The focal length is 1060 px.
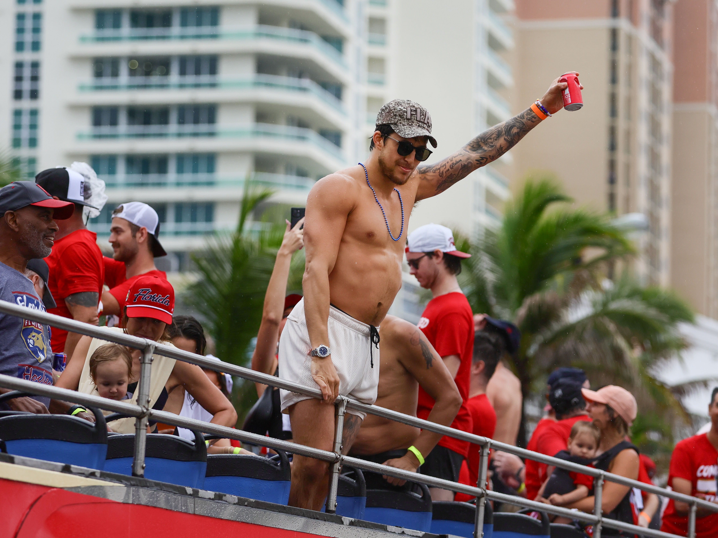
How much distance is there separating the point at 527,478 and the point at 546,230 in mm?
11185

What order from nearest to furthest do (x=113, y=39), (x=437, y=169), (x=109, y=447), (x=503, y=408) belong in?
(x=109, y=447) < (x=437, y=169) < (x=503, y=408) < (x=113, y=39)

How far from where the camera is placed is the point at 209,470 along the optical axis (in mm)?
4502

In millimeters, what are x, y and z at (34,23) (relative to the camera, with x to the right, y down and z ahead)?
(-22035, -16729, 72387)

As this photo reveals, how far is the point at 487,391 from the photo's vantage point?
7773 mm

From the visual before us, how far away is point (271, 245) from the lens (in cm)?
1560

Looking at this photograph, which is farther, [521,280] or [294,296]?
[521,280]

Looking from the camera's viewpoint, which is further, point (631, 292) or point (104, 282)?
point (631, 292)

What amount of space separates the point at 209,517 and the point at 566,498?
3076 mm

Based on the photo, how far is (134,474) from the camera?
3.85m

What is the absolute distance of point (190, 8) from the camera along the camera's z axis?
230ft

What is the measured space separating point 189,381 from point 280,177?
6218 centimetres

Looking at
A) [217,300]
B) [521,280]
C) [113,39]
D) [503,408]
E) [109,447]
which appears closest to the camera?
[109,447]

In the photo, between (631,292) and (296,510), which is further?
(631,292)

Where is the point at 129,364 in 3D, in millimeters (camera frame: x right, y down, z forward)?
(-1051, 436, 4861)

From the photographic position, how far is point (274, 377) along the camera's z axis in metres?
4.17

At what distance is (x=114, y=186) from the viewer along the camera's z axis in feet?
226

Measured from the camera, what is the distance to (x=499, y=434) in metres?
7.66

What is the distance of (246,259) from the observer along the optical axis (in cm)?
1549

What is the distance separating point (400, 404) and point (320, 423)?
1.00m

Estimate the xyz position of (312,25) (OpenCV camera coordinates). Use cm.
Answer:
(-311, -1641, 7141)

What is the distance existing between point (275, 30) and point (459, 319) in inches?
2547

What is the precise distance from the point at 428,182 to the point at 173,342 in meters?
1.63
